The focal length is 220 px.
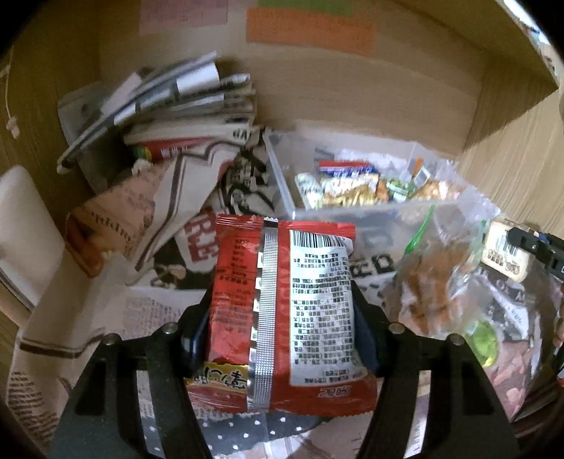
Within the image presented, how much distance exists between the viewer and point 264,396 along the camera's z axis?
0.070 m

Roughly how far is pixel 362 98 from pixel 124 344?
427 millimetres

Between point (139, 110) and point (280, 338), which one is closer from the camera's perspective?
point (280, 338)

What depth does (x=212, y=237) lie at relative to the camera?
0.219 m

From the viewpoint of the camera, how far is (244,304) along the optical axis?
3.48 inches

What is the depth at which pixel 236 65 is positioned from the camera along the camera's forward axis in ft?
0.869

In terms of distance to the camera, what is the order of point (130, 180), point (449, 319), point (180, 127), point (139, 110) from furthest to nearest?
1. point (180, 127)
2. point (130, 180)
3. point (139, 110)
4. point (449, 319)

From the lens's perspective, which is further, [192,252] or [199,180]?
[199,180]

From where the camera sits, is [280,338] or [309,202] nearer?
[280,338]

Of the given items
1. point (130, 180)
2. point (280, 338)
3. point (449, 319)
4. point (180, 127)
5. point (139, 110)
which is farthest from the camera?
point (180, 127)

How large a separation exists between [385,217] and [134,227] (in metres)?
0.264

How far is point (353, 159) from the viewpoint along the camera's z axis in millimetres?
381

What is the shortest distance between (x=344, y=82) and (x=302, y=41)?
100mm

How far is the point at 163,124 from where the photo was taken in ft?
0.745

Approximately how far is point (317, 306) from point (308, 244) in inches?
1.33

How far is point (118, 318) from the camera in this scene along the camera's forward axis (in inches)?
5.33

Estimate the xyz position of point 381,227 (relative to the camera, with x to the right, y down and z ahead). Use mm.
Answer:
(87, -2, 181)

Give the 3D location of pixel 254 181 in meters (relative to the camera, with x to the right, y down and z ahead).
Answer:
(-0.036, -0.063, 0.286)

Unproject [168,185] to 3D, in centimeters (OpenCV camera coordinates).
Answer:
(-12.6, -4.9, 21.8)

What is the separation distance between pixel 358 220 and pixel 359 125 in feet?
0.906

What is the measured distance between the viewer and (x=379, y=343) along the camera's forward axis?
67 mm

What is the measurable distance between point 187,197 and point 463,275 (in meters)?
0.264

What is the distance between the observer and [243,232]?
0.114 metres
